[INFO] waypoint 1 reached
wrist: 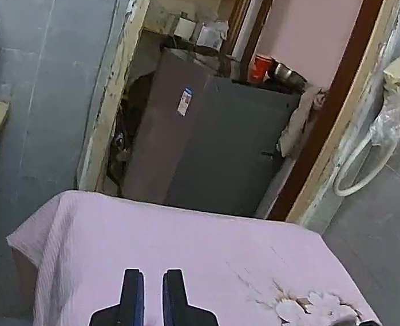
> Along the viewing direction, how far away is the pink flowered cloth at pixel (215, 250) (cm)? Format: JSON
{"answer_cm": 50.6}
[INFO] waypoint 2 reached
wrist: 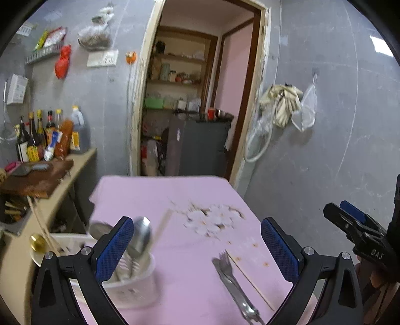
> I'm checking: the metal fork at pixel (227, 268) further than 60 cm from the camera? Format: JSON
{"answer": false}
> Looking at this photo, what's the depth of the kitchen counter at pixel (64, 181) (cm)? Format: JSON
{"answer_cm": 41.1}
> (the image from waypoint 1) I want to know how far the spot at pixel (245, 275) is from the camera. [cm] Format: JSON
{"answer_cm": 48.6}
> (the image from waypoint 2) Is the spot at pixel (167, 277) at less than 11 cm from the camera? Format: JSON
{"answer": false}
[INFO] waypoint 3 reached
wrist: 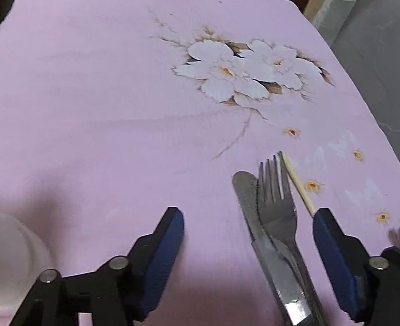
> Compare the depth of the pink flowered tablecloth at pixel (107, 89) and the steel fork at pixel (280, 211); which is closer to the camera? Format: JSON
{"answer": "steel fork"}
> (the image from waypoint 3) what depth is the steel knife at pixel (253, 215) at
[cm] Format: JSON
{"answer_cm": 16.3}
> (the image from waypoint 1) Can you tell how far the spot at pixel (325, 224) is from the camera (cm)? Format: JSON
{"answer_cm": 119.6}
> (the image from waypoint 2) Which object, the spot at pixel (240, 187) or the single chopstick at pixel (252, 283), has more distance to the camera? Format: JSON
{"answer": "spot at pixel (240, 187)"}
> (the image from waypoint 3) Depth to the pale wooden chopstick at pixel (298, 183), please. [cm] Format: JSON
{"answer_cm": 18.2}
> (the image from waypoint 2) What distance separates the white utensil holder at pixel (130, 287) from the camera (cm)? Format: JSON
{"answer_cm": 13.5}
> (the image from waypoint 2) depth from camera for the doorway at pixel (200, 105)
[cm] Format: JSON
{"answer_cm": 194.1}
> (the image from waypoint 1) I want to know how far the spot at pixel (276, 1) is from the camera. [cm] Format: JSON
{"answer_cm": 181.1}
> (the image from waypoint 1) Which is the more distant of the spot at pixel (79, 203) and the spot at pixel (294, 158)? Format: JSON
{"answer": "spot at pixel (294, 158)"}
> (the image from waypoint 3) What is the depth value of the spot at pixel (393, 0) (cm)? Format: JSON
{"answer_cm": 50.3}
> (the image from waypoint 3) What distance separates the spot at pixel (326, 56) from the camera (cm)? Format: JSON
{"answer_cm": 30.3}
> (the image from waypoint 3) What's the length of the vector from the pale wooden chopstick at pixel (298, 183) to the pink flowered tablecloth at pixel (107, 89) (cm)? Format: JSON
{"answer_cm": 17.5}
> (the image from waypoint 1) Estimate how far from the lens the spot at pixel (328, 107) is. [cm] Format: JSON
{"answer_cm": 111.4}
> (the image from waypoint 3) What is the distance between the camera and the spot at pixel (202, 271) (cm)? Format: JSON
{"answer_cm": 14.1}
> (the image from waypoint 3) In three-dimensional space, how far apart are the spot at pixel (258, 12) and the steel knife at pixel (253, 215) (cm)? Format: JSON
{"answer_cm": 31.3}
